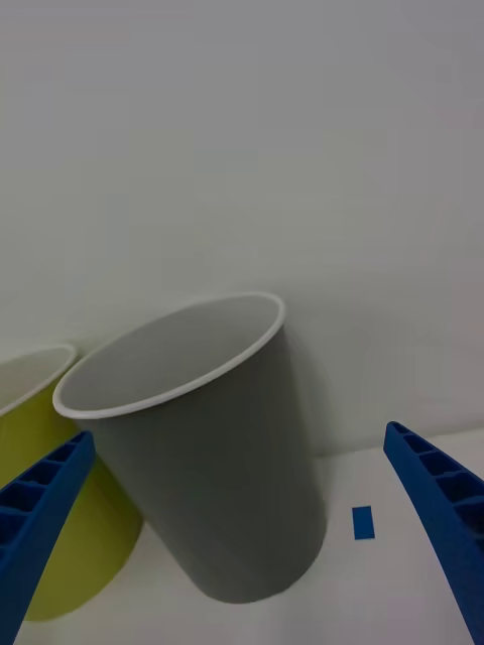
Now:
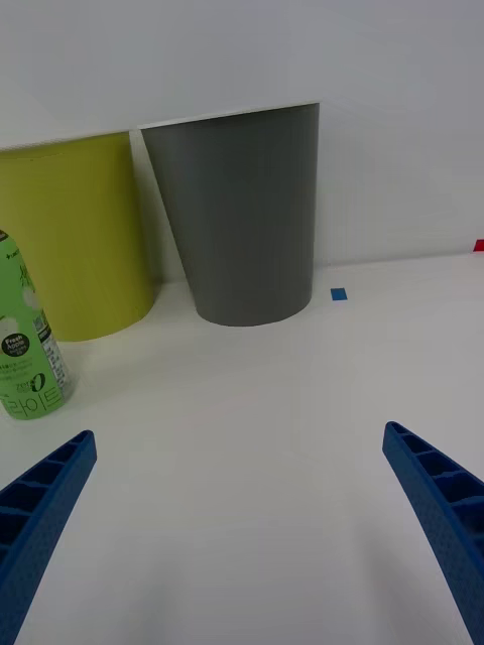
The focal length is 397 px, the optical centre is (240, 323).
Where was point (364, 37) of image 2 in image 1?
[325, 194]
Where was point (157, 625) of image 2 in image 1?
out of view
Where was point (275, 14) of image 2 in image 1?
[211, 192]
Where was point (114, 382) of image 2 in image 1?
out of view
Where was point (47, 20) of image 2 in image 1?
out of view
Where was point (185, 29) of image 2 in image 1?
[113, 228]
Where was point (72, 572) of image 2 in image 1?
out of view
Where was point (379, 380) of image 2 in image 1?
out of view
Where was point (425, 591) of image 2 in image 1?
out of view
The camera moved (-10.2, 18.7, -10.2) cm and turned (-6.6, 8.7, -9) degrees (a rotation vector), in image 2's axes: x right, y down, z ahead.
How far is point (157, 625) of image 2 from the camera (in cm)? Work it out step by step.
In image 1: out of view, so can't triangulate
Depth by eye ~ 20.3 cm
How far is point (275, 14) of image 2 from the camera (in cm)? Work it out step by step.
In image 1: (211, 192)
Lens distortion: too large to triangulate
Depth by eye ~ 46.1 cm
